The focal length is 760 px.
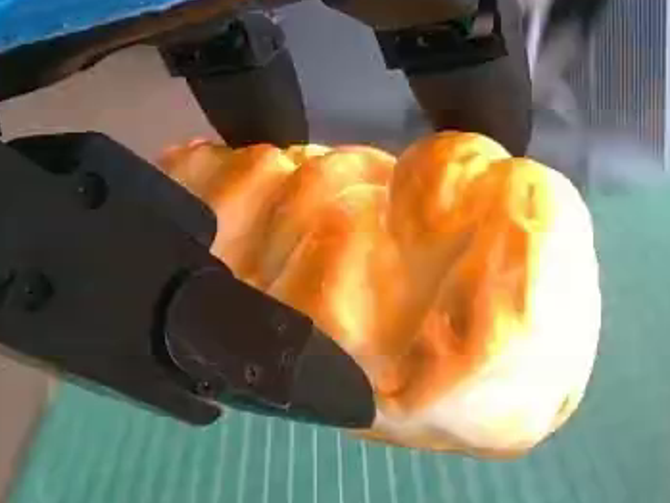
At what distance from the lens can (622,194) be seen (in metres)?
0.431

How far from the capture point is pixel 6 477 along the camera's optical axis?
34.4 centimetres

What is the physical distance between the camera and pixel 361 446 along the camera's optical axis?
0.316 metres

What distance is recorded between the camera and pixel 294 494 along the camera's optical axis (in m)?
0.303

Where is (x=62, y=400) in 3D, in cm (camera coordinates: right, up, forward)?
(-13.1, -7.1, 38.0)

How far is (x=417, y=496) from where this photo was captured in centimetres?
29.0

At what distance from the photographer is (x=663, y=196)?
42.1 cm

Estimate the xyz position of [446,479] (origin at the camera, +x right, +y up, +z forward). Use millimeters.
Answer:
(43, -86, 293)

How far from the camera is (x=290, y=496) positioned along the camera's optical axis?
303mm

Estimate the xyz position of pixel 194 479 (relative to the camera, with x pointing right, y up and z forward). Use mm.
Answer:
(-56, -91, 319)

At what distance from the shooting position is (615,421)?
0.979ft

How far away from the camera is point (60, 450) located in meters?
0.350
